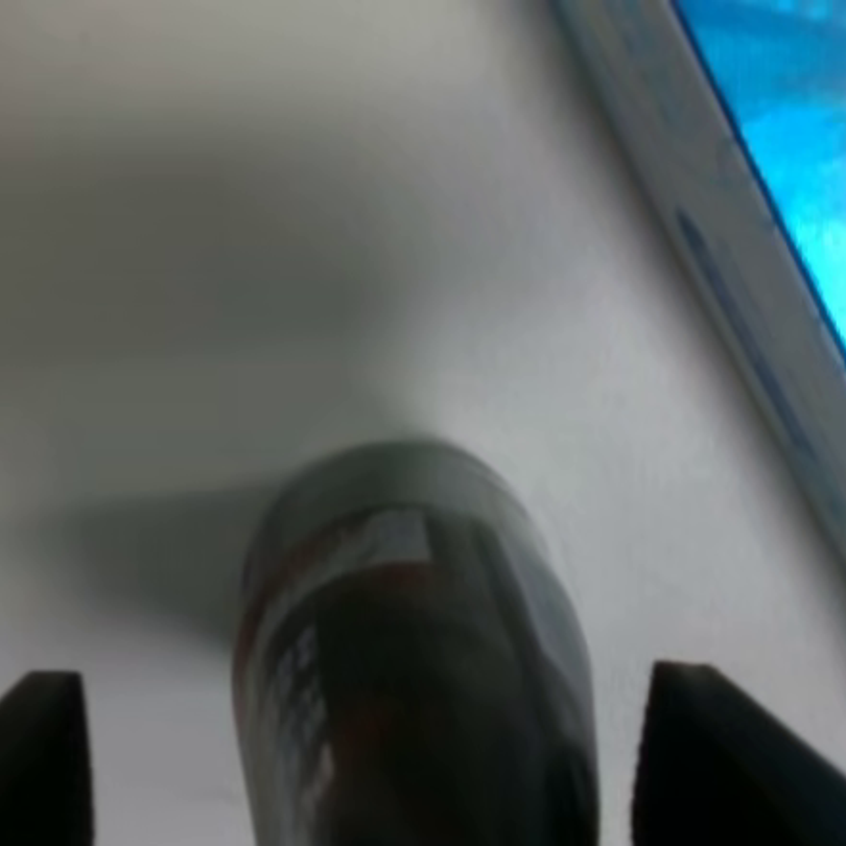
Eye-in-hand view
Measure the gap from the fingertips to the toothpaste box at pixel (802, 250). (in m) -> 0.071
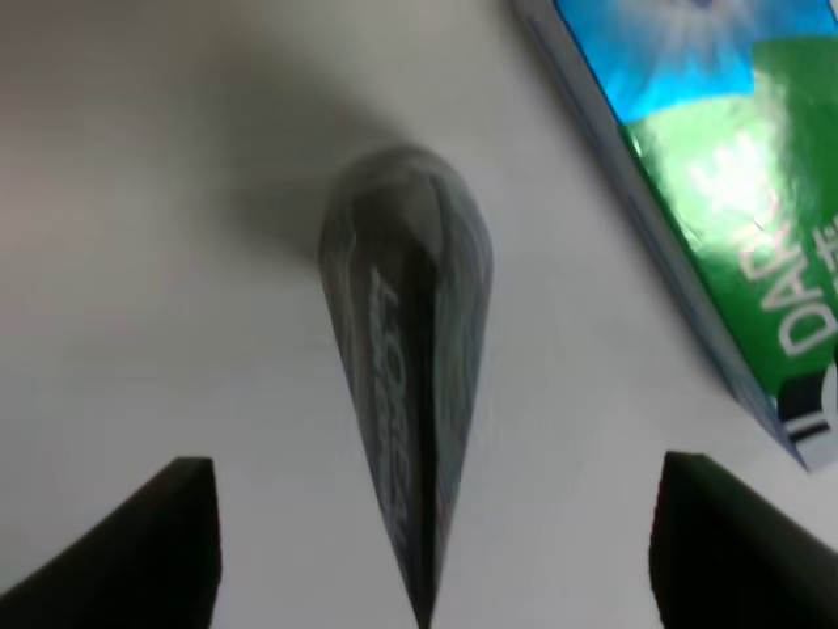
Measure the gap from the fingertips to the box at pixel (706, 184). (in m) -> 0.127
